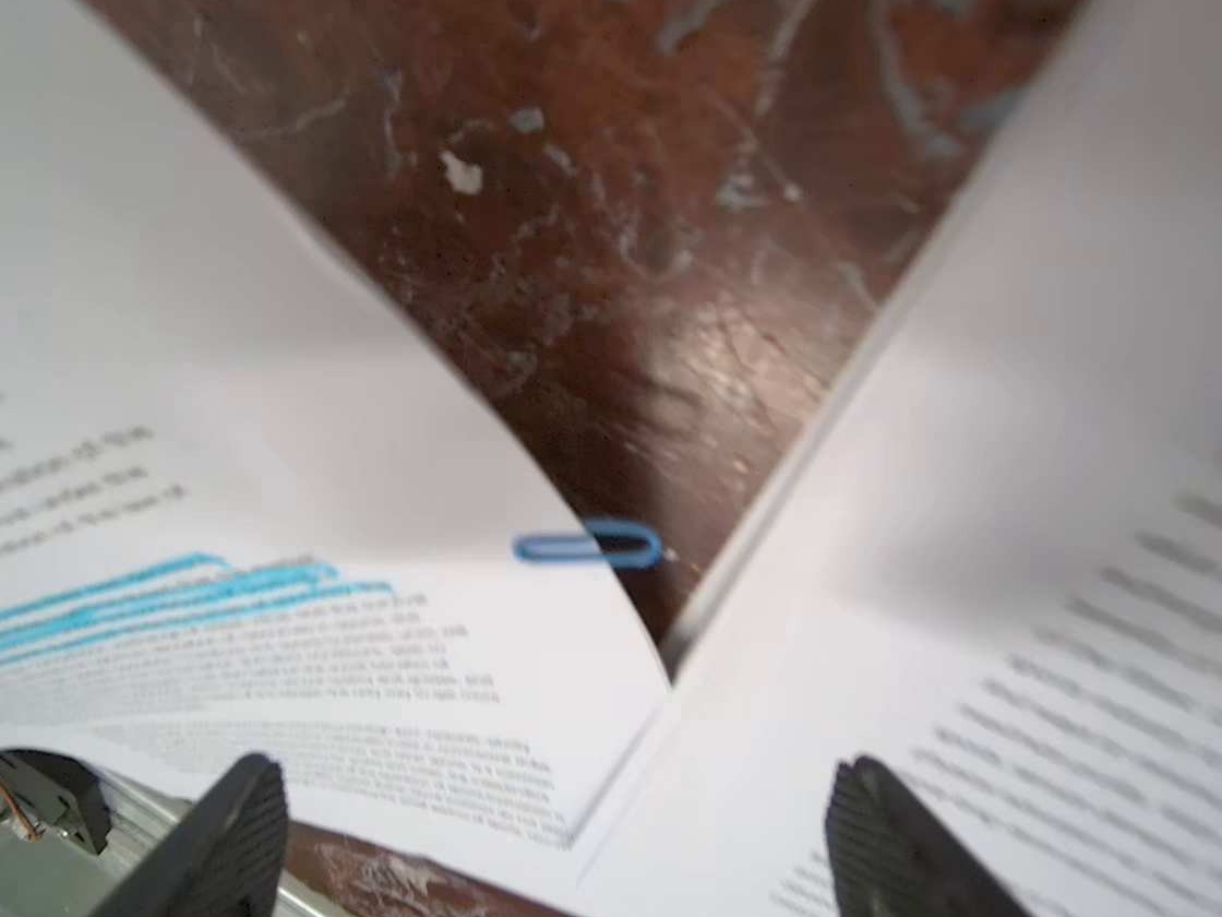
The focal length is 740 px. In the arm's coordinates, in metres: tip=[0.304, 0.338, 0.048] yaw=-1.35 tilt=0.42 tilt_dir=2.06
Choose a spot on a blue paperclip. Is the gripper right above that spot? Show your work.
Blue paperclip: pixel (587, 549)
Spot straight below the gripper: (646, 570)
Offset right in the image: about -0.011 m
Offset up in the image: about 0.001 m
Image right, in the arm's axes = (cos(yaw), sin(yaw)) = (cos(-1.35), sin(-1.35)) = (0.219, -0.976)
Image up, in the arm's axes = (-sin(yaw), cos(yaw)) = (0.976, 0.219)
Move = offset right * image right + offset up * image up = -0.011 * (0.219, -0.976) + 0.001 * (0.976, 0.219) = (-0.001, 0.011) m
Target = tip + move = (0.304, 0.338) + (-0.001, 0.011) = (0.303, 0.349) m
Distance to move = sqrt((-0.001)^2 + 0.011^2) = 0.011 m
Lined up (within 0.02 m)? 0.011 < 0.02, so yes
